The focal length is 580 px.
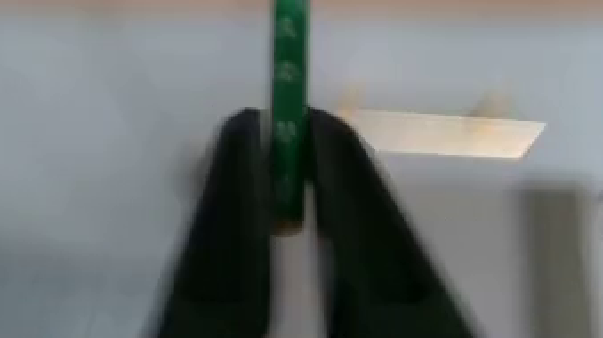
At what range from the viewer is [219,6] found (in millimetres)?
296

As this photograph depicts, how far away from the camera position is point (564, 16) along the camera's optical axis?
278 mm

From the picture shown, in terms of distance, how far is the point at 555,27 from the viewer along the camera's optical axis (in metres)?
0.278

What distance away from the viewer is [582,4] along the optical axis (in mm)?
280

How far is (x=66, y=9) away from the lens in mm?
296

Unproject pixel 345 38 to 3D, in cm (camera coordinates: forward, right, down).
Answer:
(29.5, 2.2, -6.6)

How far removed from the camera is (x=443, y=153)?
0.402 metres

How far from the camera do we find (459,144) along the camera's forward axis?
0.386 metres

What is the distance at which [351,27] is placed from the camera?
0.943 feet

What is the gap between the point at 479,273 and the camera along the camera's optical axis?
2.104ft

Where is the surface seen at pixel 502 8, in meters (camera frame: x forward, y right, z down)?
(0.282, 0.095, -0.077)
